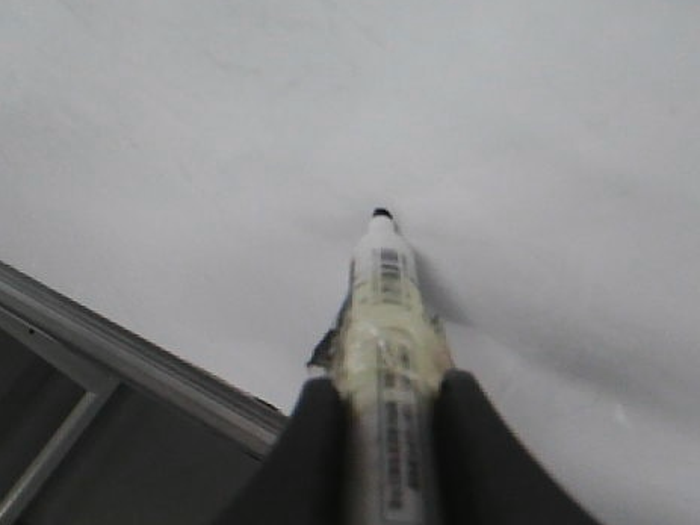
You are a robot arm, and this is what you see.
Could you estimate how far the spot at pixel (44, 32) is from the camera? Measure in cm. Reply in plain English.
Estimated at 22.8 cm.
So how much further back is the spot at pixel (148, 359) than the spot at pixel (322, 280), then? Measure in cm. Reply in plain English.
The spot at pixel (148, 359) sits 6.4 cm further back.
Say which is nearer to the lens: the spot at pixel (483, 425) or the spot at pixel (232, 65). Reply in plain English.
The spot at pixel (483, 425) is the nearer one.
